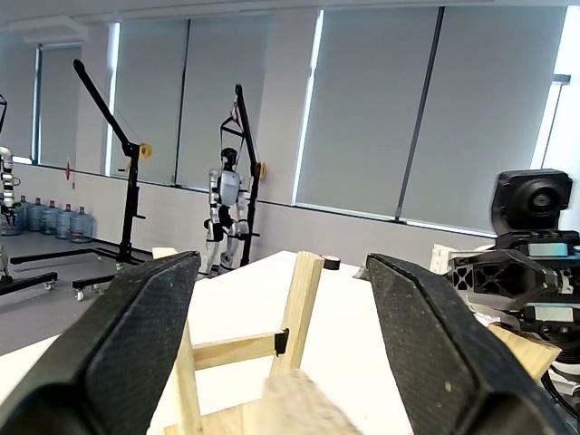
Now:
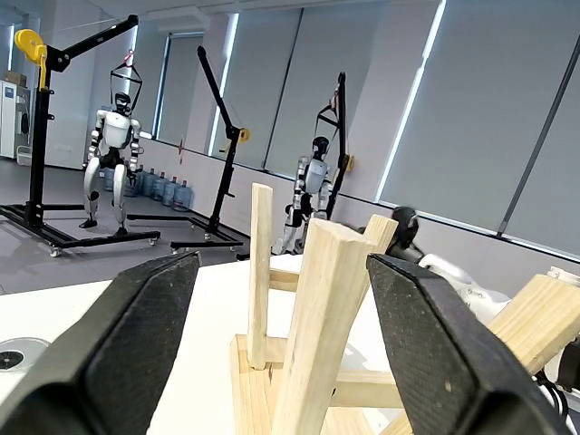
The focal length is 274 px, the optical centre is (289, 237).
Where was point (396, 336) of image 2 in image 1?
on the gripper
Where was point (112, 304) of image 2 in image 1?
on the gripper
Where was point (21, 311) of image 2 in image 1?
out of view
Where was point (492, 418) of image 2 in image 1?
on the gripper
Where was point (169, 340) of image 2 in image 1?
on the gripper
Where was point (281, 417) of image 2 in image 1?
out of view
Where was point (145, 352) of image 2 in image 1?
on the gripper
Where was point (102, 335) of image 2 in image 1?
on the gripper
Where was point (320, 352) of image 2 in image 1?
out of view
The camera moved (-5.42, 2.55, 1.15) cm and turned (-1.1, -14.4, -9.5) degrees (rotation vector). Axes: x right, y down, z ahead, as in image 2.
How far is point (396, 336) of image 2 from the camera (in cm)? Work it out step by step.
Same point in image 1: it moves with the camera, so can't triangulate
Depth ~ 7.8 cm
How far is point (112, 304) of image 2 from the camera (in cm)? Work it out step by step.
Same point in image 1: it moves with the camera, so can't triangulate
Depth ~ 6.1 cm
